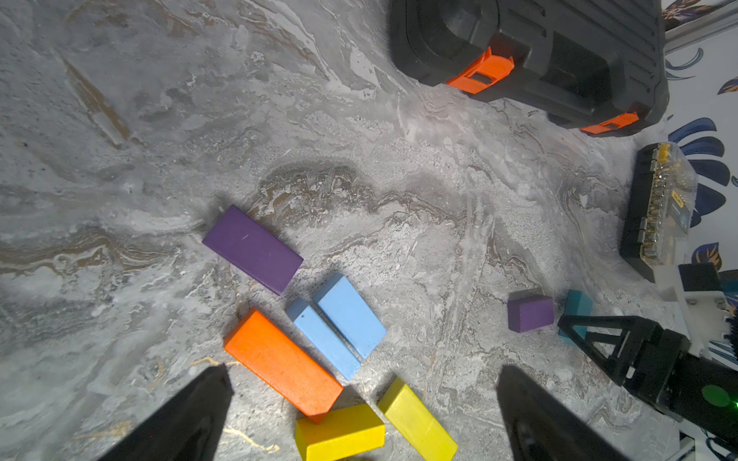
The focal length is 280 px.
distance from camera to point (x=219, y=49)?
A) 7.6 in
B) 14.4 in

A

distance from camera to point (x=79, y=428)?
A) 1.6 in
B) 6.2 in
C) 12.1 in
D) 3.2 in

B

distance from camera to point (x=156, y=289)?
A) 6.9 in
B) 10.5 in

A

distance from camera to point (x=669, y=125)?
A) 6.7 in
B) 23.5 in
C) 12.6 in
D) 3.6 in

B

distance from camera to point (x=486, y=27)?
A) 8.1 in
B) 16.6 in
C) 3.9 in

A

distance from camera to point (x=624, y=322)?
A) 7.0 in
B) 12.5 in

B

